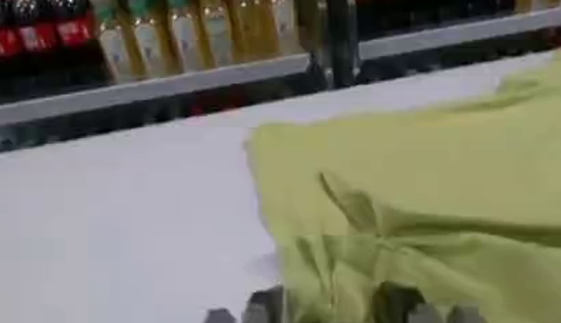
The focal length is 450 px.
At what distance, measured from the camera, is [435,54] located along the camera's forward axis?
49.32 inches

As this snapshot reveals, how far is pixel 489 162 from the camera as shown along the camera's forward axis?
13.43 inches

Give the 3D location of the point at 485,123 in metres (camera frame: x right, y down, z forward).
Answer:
(0.185, -0.034, 0.400)

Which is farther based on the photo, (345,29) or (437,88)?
(345,29)

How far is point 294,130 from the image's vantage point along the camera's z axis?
0.435 meters

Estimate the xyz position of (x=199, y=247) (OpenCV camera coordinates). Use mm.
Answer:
(-52, 55, 290)

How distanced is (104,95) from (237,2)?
0.344 m

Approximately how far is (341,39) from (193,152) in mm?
597

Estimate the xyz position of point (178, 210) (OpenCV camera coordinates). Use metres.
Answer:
(-0.075, 0.036, 0.337)

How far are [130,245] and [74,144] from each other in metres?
0.237

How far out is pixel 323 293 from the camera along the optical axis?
0.772 feet

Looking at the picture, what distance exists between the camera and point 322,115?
47.2cm

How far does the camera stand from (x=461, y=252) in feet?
0.823

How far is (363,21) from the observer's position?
105.1 cm

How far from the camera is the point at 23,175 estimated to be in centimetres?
43.6

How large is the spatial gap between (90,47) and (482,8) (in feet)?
2.945

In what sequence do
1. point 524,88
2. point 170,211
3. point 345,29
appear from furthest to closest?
point 345,29 > point 524,88 > point 170,211

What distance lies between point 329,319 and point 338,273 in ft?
0.103

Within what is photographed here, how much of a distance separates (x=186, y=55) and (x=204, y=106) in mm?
194

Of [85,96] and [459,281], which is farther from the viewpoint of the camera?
[85,96]

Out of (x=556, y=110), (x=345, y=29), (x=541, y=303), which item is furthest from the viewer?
(x=345, y=29)

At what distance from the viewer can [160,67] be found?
100.4 centimetres

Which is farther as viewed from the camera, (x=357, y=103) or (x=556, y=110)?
(x=357, y=103)
